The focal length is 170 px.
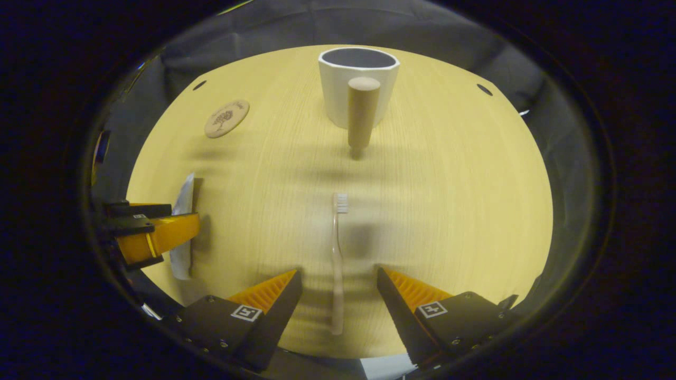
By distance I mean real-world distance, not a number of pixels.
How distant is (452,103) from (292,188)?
0.306 m

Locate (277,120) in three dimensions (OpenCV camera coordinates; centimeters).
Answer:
(-8.7, -12.0, 20.8)

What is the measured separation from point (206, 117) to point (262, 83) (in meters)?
0.135

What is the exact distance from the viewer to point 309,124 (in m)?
0.202

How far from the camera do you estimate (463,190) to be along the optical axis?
0.168 meters

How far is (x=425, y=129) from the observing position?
0.628 feet

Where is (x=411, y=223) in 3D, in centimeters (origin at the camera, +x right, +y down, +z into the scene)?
(7.6, 3.4, 16.4)

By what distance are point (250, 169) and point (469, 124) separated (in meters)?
0.340

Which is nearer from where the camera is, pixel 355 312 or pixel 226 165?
pixel 355 312

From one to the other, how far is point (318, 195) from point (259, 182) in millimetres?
76

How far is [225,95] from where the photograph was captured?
0.236 metres

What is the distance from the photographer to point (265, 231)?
170mm

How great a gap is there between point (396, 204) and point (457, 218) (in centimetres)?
8.1

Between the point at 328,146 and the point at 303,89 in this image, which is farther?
the point at 303,89

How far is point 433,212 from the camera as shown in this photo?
0.165m

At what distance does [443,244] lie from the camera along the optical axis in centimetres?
15.5

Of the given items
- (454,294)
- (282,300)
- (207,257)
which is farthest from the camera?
(207,257)

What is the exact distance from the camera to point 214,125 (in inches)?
8.30

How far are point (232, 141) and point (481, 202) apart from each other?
1.186 feet

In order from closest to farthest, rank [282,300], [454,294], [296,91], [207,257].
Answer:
[282,300]
[454,294]
[207,257]
[296,91]

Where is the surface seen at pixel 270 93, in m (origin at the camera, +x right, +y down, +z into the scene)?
(-0.118, -0.200, 0.226)

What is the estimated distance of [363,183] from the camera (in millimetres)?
178

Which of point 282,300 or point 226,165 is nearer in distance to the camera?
point 282,300
